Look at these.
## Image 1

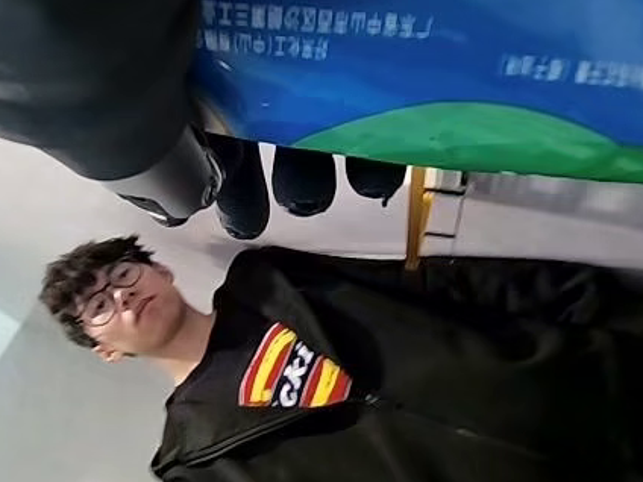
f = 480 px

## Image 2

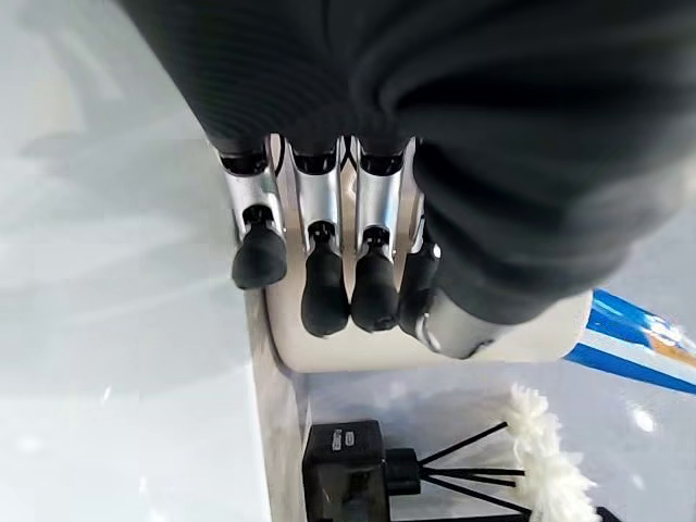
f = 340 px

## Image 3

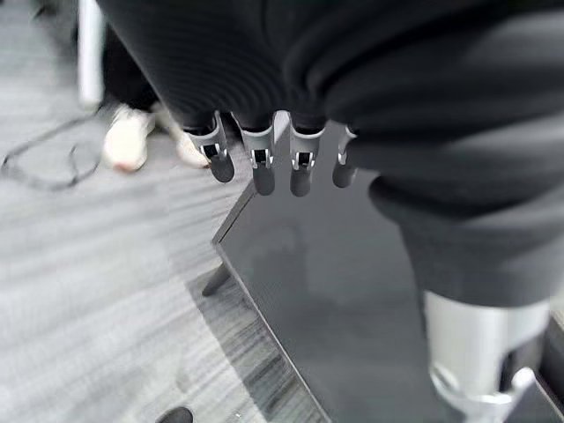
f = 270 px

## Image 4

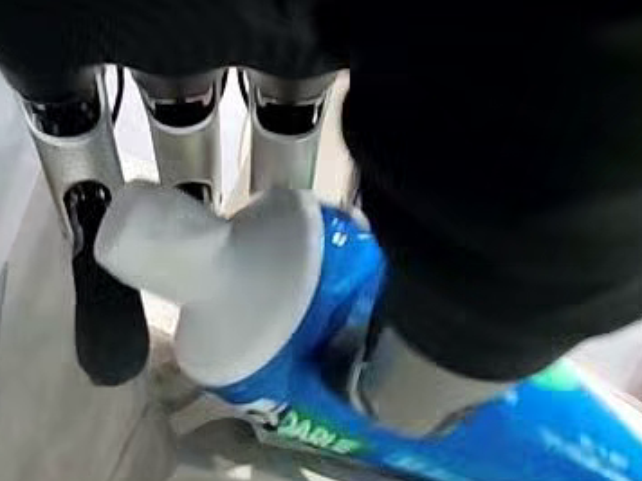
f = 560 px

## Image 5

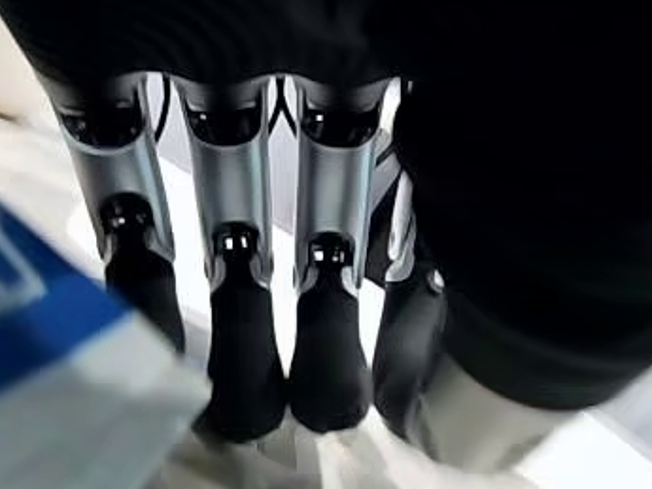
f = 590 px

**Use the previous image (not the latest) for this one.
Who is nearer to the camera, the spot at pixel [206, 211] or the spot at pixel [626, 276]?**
The spot at pixel [626, 276]

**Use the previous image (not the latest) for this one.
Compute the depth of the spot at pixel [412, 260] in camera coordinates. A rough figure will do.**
7 cm

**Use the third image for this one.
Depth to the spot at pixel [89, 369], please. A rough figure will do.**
50 cm

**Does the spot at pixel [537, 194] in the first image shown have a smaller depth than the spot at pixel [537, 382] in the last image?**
Nope

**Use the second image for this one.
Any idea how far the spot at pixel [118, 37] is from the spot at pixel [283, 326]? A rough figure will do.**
12 cm

